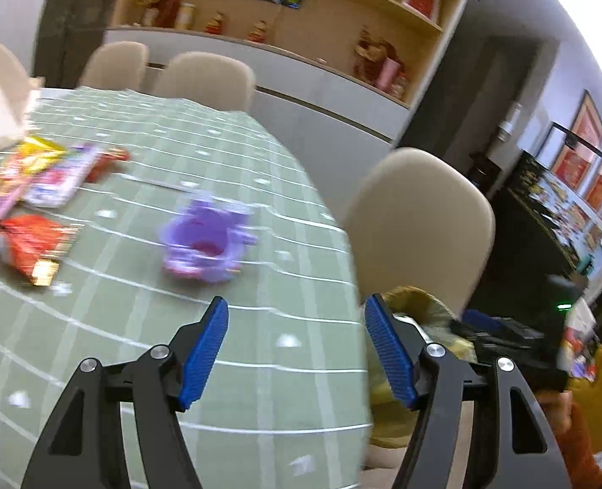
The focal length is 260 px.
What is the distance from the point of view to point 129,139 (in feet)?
1.05

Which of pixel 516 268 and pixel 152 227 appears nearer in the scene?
pixel 152 227

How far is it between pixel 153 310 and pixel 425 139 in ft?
9.63

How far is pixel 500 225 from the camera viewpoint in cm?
148.0

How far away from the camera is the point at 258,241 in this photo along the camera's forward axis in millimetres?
268

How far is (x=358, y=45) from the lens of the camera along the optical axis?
1.04 m

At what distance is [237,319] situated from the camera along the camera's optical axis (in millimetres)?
193

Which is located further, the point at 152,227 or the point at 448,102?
the point at 448,102

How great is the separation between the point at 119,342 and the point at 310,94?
46.21 inches

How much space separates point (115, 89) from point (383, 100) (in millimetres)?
1211

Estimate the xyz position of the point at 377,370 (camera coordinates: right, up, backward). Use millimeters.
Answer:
(95, -156, -285)

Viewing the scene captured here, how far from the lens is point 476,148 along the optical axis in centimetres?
234.4

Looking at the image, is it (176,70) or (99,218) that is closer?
(99,218)

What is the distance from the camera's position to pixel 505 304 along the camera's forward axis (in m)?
1.31

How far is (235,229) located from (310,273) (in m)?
0.09

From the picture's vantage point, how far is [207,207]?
0.678ft

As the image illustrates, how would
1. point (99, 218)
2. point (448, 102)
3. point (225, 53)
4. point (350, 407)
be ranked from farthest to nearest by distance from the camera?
point (448, 102) > point (225, 53) > point (99, 218) > point (350, 407)

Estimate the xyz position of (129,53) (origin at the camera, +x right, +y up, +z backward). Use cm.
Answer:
(-74.3, 82.4, -70.5)

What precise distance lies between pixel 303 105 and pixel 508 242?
160.3 cm

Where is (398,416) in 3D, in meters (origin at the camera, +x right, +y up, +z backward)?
(0.128, -0.226, -0.268)

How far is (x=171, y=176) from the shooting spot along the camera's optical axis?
0.963 ft

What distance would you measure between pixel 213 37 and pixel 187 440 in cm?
132.6

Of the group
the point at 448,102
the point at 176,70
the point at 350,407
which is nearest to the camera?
the point at 350,407
